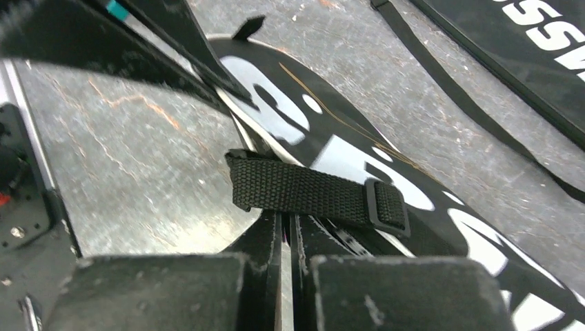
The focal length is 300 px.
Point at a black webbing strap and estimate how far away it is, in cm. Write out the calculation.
Position in the image: (276, 185)
Edge pixels: (230, 177), (405, 207)
Span in the image = sqrt((405 - 230)**2 + (207 - 177)**2) = 178 px
Actual span ~ 7.4 cm
Depth = focal length * actual span / span in the image = 300 * 7.4 / 178 = 12.5 cm
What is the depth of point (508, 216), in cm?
31.6
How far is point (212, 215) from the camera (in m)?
0.34
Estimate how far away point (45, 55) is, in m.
0.08
